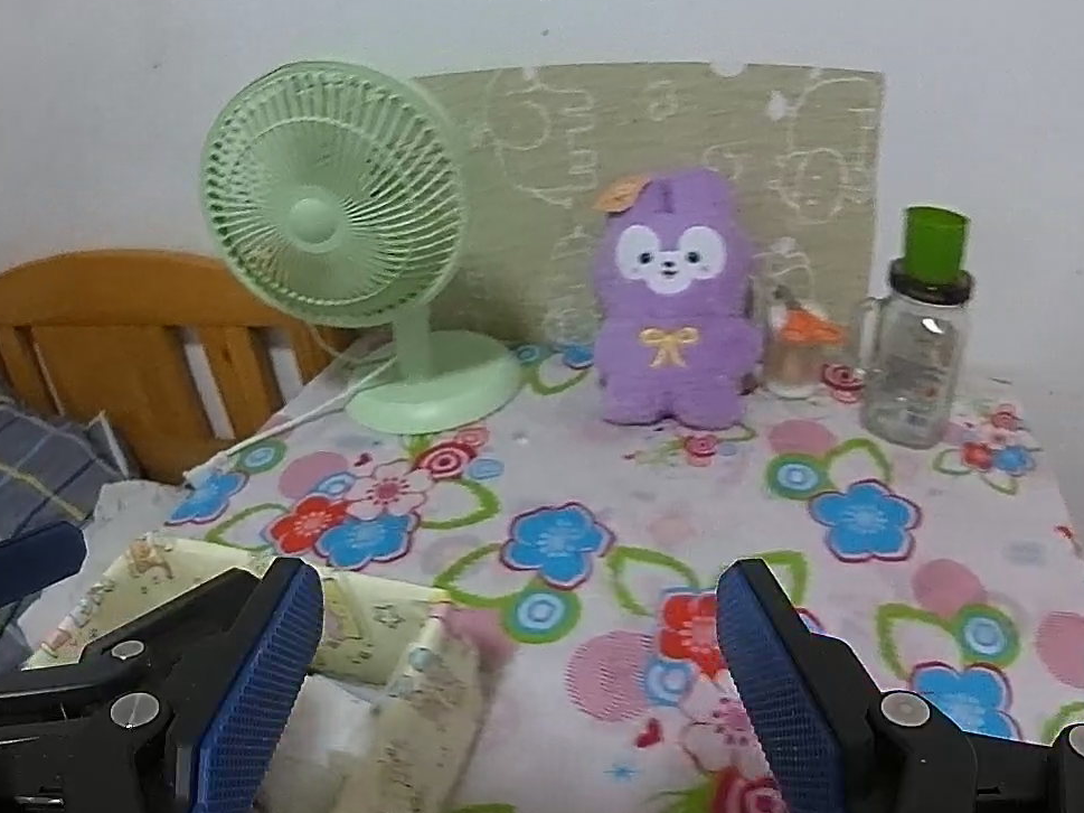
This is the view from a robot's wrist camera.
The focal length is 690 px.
(1) Could you figure out which of the green cap seen at (935, 233) and the purple plush toy seen at (680, 345) is farther away?
Solution: the purple plush toy
(2) Does a 8 centimeters opening suffice to grasp the purple plush toy seen at (680, 345) across its width? (yes/no)
Solution: no
(3) Determine the distance from the green cap seen at (935, 233) to the purple plush toy seen at (680, 345). Measure in centimeters.
Solution: 22.1 centimeters
(4) Let me know the depth of the green desk fan seen at (332, 193). Measure in centimeters.
Solution: 45.3 centimeters
